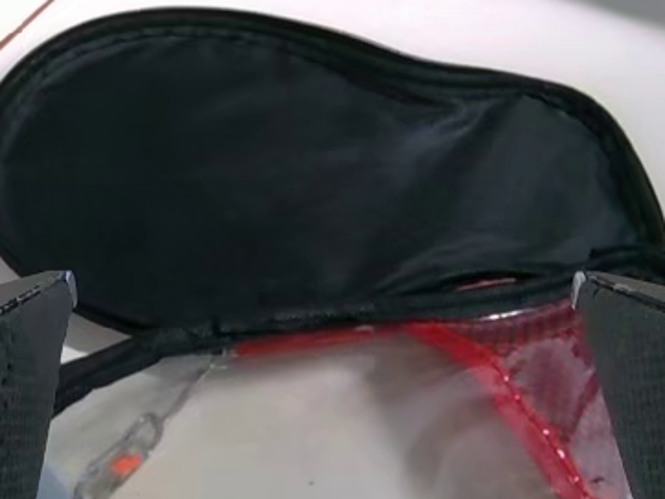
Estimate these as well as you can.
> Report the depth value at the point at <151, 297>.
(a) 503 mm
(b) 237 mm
(b)
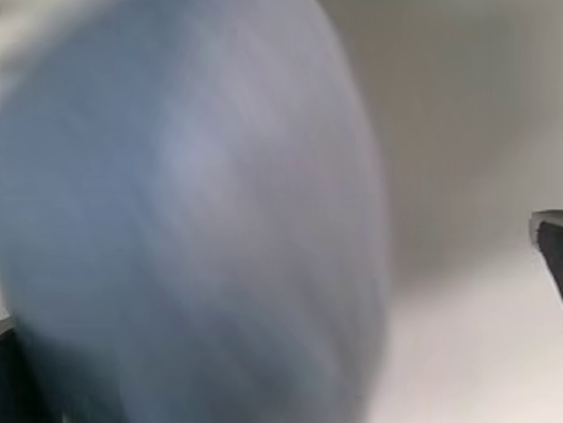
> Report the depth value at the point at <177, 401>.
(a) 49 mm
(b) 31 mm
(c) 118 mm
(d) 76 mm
(d)
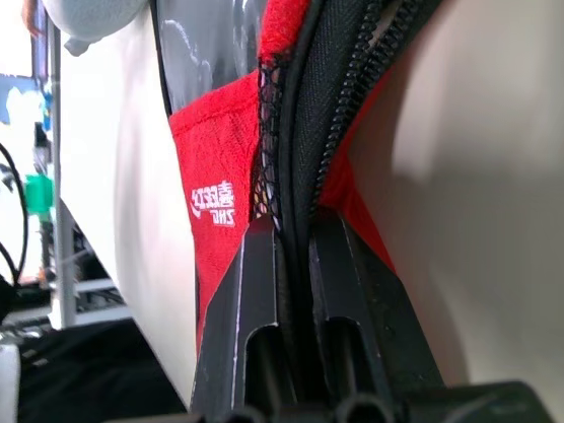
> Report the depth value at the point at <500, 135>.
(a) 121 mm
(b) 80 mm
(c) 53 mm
(b)
